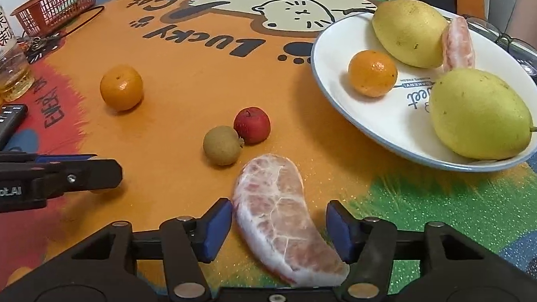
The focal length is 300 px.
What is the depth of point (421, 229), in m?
0.158
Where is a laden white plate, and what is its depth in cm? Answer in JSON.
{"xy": [395, 120], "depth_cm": 21.4}
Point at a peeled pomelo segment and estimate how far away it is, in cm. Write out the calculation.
Location: (276, 226)
Endpoints: (248, 246), (309, 215)
Span in the image = sqrt((309 - 248)^2 + (246 - 215)^2) = 68 px
Physical span ≈ 3.1 cm
Depth = focal length * physical span / span in the image = 300 * 3.1 / 68 = 13.7 cm
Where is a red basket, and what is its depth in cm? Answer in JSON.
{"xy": [40, 16], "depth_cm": 42.1}
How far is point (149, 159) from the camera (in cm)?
21.4
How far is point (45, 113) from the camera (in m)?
0.274
